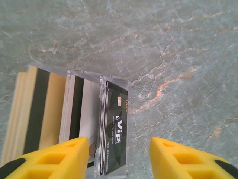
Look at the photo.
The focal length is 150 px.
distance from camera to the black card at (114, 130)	16.0 cm.
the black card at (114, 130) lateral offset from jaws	Left by 0.5 cm.
